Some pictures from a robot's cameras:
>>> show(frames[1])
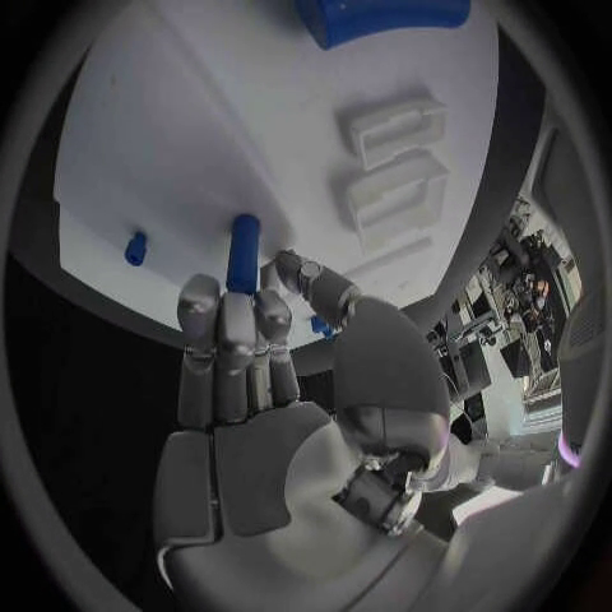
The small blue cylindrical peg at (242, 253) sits 8.5cm from the camera.
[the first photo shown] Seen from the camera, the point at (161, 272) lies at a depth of 11.5cm.
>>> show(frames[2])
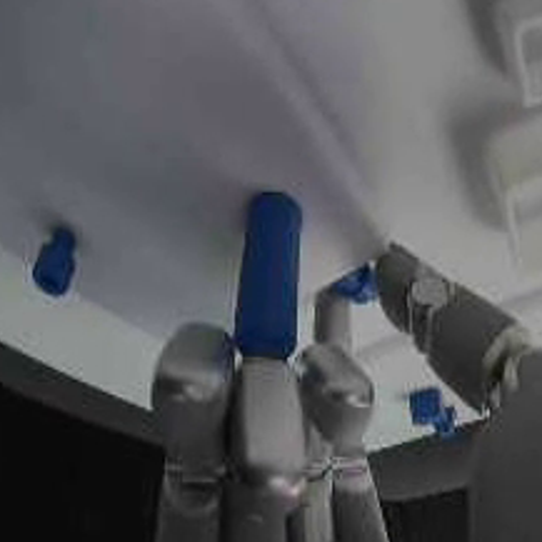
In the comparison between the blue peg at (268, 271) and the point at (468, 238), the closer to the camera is the blue peg at (268, 271).
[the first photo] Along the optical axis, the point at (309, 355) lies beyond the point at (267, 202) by 37.0cm.
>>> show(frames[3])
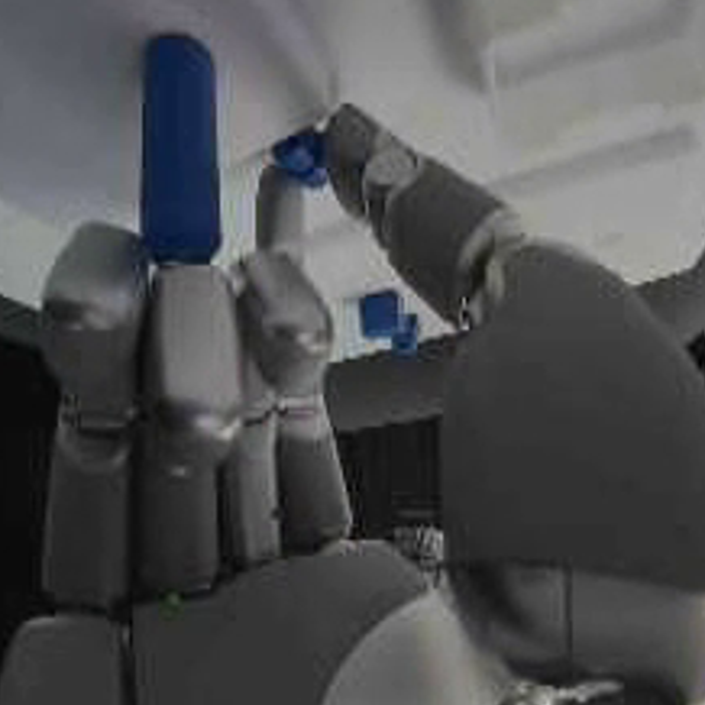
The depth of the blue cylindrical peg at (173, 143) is 7.5cm.
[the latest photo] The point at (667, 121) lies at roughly 12.5cm from the camera.
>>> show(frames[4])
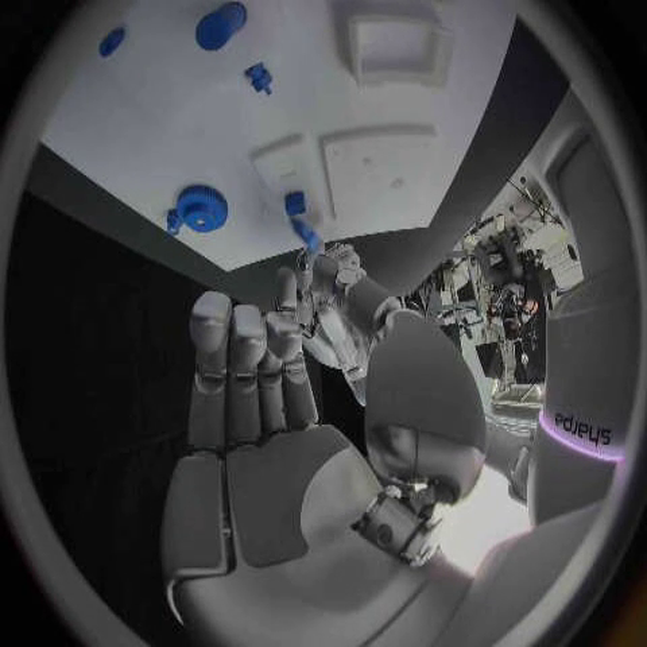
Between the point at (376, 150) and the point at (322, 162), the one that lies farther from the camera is the point at (322, 162).
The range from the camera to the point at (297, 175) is 16.5cm.
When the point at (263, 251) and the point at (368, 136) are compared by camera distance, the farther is the point at (263, 251).
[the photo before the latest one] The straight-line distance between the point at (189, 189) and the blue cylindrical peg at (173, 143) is 0.8cm.
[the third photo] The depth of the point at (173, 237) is 7.4cm.
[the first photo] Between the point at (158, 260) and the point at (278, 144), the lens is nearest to the point at (278, 144).
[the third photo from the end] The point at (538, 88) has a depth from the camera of 6.7cm.
